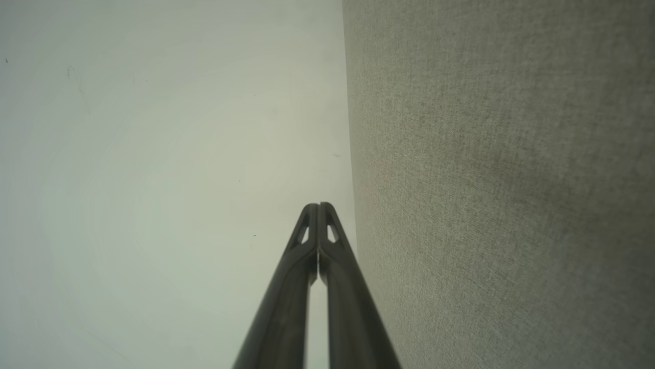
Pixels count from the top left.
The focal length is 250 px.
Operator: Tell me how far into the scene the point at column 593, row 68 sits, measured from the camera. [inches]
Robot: 3.0in
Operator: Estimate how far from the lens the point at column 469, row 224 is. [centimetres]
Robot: 13.7cm
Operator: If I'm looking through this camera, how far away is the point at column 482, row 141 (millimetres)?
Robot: 123mm
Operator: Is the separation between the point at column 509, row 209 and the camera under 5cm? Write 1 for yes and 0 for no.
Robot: 0
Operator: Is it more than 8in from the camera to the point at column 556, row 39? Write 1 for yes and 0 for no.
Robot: 0
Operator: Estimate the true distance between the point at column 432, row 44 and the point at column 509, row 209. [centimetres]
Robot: 10.2cm
